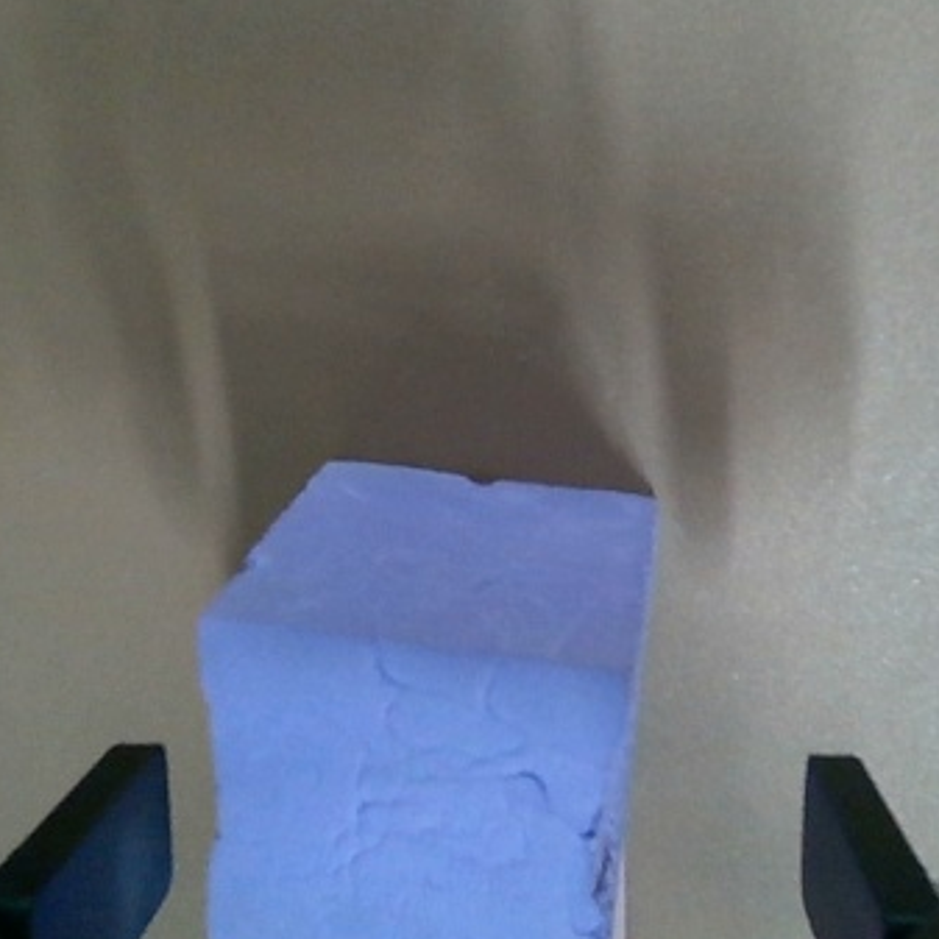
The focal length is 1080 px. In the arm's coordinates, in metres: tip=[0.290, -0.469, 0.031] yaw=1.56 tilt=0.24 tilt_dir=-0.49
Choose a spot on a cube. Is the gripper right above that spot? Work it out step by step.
Cube: at (430, 775)
Going straight down, the gripper lands at: (489, 810)
Error right in the picture ≈ -0.004 m
Error up in the picture ≈ 0.018 m
Picture right, in the arm's axes = (cos(yaw), sin(yaw)) = (cos(1.56), sin(1.56)) = (0.011, 1.000)
Picture up, in the arm's axes = (-sin(yaw), cos(yaw)) = (-1.000, 0.011)
Move = error right × picture right + error up × picture up = -0.004 × (0.011, 1.000) + 0.018 × (-1.000, 0.011) = (-0.018, -0.004) m
Goal = tip + move = (0.290, -0.469) + (-0.018, -0.004) = (0.272, -0.473) m
Distance to move = √((-0.018)² + (-0.004)²) = 0.018 m
Lined up (within 0.02 m)? 0.018 < 0.02, so yes
